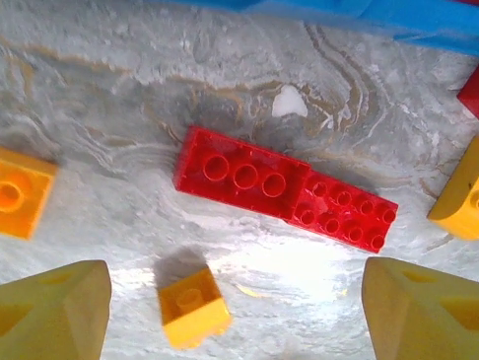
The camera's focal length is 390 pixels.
**Question:** To bring the yellow-orange brick seen at (473, 189) into the middle of the view after focusing on the orange square brick seen at (6, 189), should I tell the operator to pan left or right?
**Answer:** right

**Question:** To centre the yellow-orange brick seen at (473, 189) in the photo, should the camera be panned right or left?
**Answer:** right

**Question:** In the picture, if the small orange brick seen at (192, 306) slid a little to the left, would the sideways gap between the small orange brick seen at (192, 306) and the orange square brick seen at (6, 189) widen?
**Answer:** no

